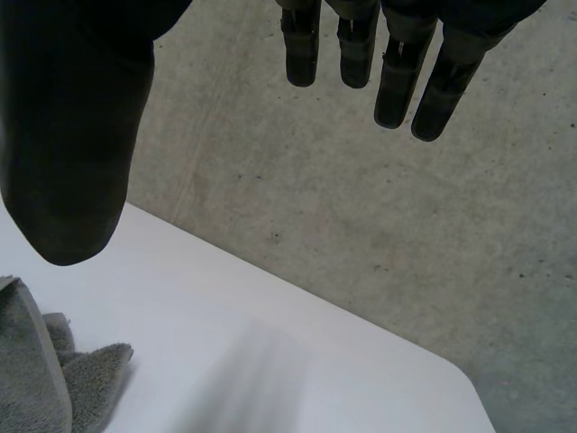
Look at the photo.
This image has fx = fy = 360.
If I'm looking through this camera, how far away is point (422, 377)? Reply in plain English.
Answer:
From the viewpoint of this photo, point (422, 377) is 589 millimetres away.
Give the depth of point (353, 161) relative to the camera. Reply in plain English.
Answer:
In camera coordinates, point (353, 161) has a depth of 646 millimetres.
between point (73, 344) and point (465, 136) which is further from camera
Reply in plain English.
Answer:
Of the two, point (73, 344) and point (465, 136), the farther is point (465, 136).
